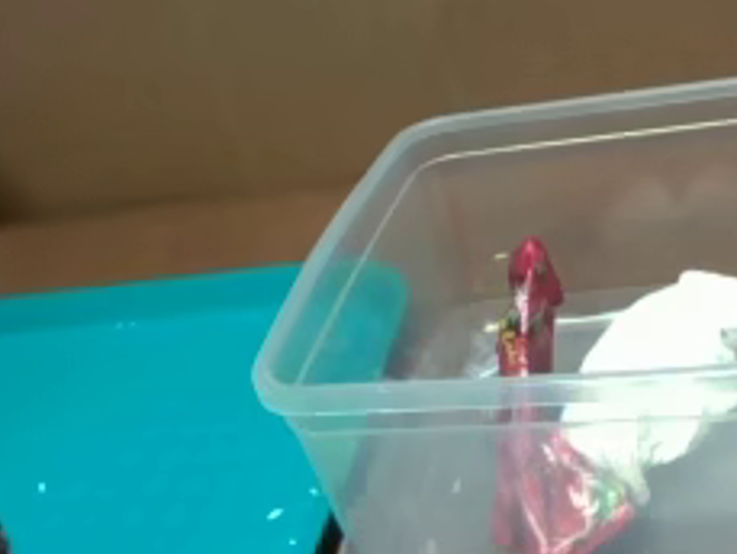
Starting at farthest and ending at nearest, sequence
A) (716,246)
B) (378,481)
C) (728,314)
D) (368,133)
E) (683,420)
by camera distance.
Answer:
(368,133), (716,246), (728,314), (378,481), (683,420)

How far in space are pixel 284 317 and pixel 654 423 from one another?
0.378 feet

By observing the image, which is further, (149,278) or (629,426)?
(149,278)

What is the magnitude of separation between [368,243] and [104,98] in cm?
37.2

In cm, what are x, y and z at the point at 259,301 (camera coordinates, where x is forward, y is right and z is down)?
(54.6, -5.3, 1.1)

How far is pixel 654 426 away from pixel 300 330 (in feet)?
0.361

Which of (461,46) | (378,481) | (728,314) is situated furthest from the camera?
(461,46)

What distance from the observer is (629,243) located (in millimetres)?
431

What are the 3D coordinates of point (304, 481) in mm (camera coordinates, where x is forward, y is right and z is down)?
(417, -23, 78)

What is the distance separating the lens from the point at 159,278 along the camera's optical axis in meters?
0.619

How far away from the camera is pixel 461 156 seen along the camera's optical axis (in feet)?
1.385

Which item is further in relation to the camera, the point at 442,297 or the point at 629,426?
the point at 442,297

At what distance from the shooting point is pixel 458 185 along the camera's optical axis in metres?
0.430

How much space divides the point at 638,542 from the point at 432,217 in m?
0.177

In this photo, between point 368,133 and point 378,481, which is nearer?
point 378,481

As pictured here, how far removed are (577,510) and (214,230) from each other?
0.417 metres

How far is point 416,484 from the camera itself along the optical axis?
0.298 meters

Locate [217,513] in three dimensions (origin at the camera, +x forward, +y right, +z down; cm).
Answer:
(41.6, -5.5, 8.9)

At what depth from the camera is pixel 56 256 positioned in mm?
695

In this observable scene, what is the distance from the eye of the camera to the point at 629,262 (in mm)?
436

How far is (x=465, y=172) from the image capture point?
426 mm

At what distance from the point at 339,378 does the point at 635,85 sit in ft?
1.126

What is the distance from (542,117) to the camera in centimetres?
40.9
